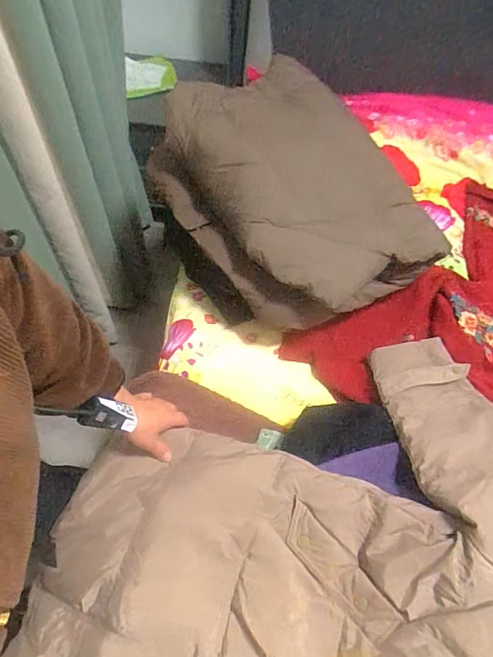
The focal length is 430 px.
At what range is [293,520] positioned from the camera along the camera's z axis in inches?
22.57

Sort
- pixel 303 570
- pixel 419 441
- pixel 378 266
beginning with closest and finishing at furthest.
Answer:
pixel 303 570
pixel 419 441
pixel 378 266

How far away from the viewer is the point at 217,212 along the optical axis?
79.4 centimetres

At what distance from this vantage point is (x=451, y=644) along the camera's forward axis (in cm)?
45.0

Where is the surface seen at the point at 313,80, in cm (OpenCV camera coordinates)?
(14.7, -54.1, 93.4)

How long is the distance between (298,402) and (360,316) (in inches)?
9.07

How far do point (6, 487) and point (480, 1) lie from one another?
126.9 cm

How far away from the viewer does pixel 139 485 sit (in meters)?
0.639

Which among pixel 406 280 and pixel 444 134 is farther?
pixel 444 134

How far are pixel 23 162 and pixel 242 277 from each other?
0.470 m

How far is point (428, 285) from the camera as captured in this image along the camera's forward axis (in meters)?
0.938

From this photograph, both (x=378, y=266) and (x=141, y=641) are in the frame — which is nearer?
(x=141, y=641)

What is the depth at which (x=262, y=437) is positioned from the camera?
75.9cm

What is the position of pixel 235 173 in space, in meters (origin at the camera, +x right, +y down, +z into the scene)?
(-0.020, -0.282, 0.780)

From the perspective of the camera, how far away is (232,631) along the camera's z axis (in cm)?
52.6

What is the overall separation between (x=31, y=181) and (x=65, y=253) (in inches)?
9.06

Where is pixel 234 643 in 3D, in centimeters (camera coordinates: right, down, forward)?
(-1.4, 38.1, 51.8)

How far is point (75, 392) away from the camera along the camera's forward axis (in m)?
0.461

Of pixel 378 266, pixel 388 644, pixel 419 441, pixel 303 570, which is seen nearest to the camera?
pixel 388 644

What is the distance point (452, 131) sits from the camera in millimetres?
1252

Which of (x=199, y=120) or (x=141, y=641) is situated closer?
(x=141, y=641)

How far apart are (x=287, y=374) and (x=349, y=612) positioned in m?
0.409

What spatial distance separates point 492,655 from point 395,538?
14.0 centimetres
